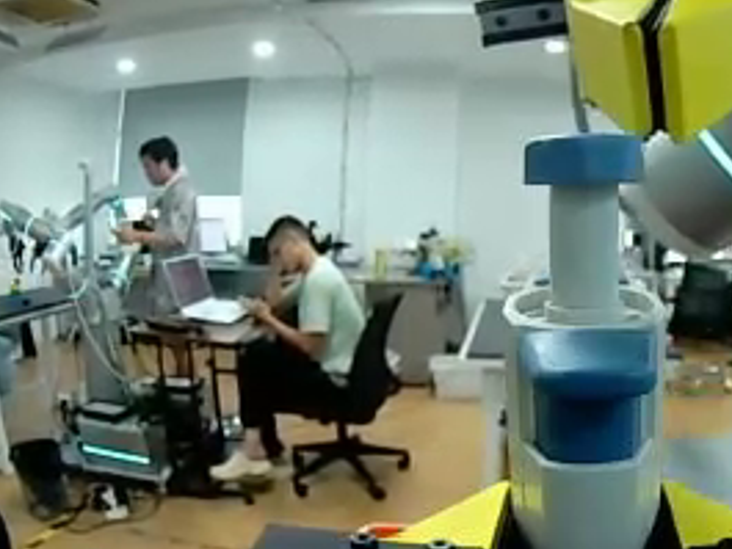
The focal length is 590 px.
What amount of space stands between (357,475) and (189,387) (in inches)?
34.25

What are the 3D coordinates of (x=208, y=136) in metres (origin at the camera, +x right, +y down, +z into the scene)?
(-1.688, -1.352, 5.792)

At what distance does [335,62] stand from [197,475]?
378.0cm

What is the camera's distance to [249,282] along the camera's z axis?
541.0 cm

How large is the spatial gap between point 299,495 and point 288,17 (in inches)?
118.50

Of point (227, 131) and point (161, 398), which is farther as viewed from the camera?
point (227, 131)

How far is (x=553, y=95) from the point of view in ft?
16.643

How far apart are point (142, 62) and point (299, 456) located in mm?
3862

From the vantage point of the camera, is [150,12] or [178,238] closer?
[178,238]

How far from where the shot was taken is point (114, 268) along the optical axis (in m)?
2.970

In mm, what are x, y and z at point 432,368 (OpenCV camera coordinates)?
(416, 602, 3744)

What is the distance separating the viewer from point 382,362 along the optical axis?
245.7 cm

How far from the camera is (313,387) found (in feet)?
8.066

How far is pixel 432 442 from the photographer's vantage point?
300.4 centimetres

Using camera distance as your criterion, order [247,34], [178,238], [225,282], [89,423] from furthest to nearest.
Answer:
[225,282], [247,34], [178,238], [89,423]

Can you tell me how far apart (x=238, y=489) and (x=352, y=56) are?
3.677m

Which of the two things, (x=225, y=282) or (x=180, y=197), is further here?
(x=225, y=282)

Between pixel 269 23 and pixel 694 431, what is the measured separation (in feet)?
12.732

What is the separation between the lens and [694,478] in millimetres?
2066

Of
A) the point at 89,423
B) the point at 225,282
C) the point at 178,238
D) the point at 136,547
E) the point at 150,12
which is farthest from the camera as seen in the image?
the point at 225,282

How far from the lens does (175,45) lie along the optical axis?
4.413m

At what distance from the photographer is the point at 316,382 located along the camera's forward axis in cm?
245.0

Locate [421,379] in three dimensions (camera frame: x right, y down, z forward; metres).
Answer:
(0.366, 0.720, 4.012)
